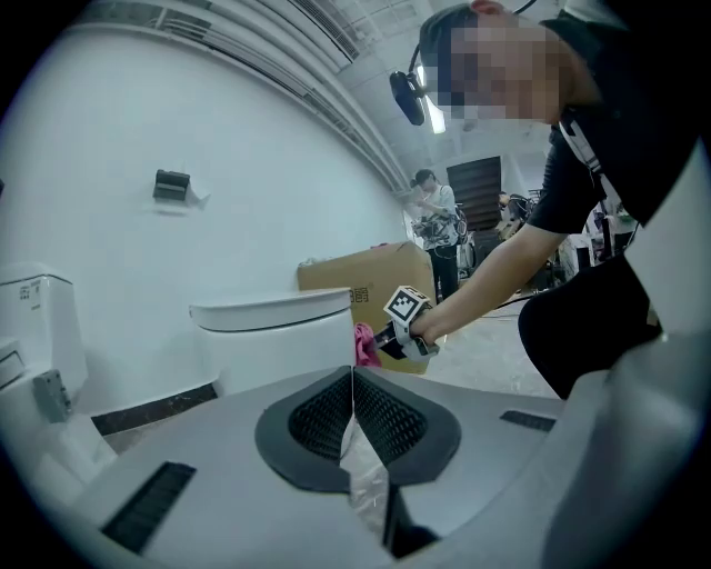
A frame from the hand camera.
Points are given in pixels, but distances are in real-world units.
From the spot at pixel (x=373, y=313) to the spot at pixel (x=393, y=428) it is seventy-eight centimetres.
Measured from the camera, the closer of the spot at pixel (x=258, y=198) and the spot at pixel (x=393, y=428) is the spot at pixel (x=393, y=428).
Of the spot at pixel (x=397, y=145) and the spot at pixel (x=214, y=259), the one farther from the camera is the spot at pixel (x=397, y=145).
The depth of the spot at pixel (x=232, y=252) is eighty centimetres.
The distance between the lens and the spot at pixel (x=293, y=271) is one hundred fourteen centimetres.
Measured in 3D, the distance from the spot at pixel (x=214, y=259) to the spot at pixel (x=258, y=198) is forty-seven centimetres.
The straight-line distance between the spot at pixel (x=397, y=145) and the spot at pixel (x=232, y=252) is three hundred centimetres.
